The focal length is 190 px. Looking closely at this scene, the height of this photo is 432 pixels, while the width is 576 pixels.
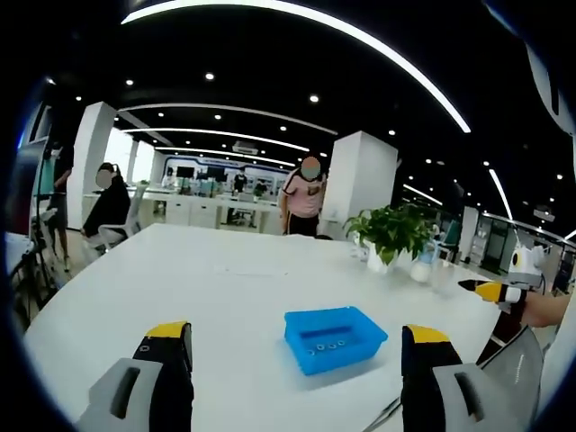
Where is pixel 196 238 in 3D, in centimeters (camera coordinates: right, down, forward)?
(-49.7, 1.7, 82.9)

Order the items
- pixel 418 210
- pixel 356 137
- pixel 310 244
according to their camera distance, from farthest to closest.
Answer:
pixel 356 137, pixel 310 244, pixel 418 210

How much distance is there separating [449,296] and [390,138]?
10.814ft

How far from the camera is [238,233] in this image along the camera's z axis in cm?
107.1

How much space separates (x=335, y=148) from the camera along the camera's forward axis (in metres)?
3.641

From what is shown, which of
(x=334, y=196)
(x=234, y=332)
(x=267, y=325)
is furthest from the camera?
(x=334, y=196)

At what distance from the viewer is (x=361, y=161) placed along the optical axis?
2945 millimetres

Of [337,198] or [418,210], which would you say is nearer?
[418,210]

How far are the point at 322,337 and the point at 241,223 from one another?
174.20 inches

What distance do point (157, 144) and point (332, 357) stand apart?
6.475 meters

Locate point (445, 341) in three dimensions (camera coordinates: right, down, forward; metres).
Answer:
(0.076, 0.055, 0.064)

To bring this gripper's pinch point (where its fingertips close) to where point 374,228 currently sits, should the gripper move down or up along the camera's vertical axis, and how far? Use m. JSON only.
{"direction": "up", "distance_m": 0.086}

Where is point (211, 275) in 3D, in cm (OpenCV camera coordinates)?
(-26.1, 12.2, 51.3)

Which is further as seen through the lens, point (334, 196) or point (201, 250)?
point (334, 196)

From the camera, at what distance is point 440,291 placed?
2.150 feet

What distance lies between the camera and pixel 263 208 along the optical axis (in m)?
2.872

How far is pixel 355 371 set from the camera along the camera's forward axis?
26.0cm

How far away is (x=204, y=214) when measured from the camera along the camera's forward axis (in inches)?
95.63

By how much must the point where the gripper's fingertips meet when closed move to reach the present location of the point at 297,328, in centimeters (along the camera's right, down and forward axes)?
(-0.7, 12.8, 22.8)

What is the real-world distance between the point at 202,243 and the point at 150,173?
5635 millimetres

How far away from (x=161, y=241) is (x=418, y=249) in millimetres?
1132

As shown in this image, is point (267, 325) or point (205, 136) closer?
point (267, 325)

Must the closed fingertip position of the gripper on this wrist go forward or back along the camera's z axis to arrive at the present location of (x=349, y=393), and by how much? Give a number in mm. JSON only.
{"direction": "forward", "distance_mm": 94}

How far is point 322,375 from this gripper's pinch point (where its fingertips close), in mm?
219

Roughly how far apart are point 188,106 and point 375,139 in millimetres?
3652

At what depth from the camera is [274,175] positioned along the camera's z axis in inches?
202.32

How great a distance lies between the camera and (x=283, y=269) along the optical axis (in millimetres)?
681
